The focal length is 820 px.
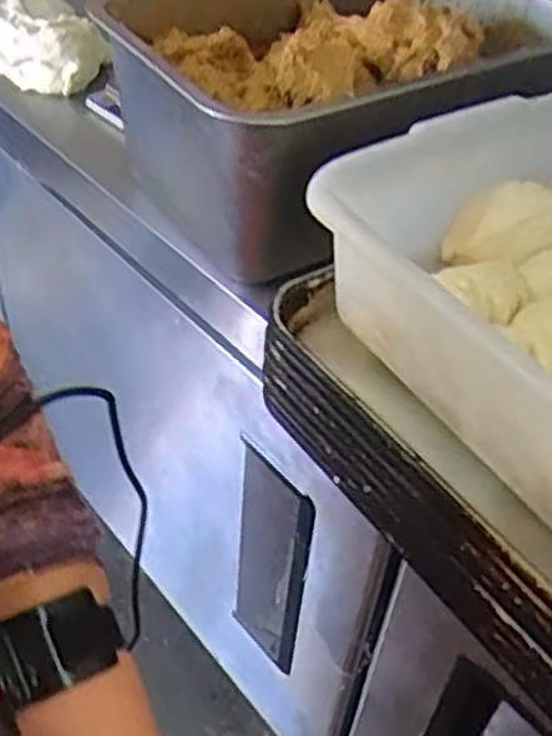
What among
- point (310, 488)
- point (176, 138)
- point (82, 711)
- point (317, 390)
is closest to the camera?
point (82, 711)

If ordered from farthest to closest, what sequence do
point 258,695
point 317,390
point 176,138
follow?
point 258,695, point 176,138, point 317,390

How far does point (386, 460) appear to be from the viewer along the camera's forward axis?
0.432 metres

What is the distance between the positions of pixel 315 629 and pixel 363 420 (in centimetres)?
42.9

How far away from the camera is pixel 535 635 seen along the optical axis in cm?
37.7

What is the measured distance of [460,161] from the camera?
1.753 ft

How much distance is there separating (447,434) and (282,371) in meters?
0.109

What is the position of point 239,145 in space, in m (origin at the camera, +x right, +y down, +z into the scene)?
(-0.024, -0.144, 0.547)

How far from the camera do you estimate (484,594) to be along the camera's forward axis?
40.1 centimetres

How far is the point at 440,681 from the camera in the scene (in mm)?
661

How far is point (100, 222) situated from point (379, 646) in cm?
46.3

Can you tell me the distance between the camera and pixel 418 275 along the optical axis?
39.4cm

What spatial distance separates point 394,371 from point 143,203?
366 millimetres

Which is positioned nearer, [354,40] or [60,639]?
[60,639]

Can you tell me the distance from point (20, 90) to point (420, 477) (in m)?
0.673

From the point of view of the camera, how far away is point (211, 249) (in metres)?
0.663

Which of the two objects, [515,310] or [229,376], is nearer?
[515,310]

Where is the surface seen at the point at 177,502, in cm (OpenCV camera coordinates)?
(-11.4, 15.6, 94.0)

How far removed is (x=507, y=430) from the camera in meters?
0.384

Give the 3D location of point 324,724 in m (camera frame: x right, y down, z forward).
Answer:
(0.054, 0.392, 0.885)

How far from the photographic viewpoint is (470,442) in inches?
16.71

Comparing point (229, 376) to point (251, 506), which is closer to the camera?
point (229, 376)

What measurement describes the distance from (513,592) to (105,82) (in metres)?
0.669
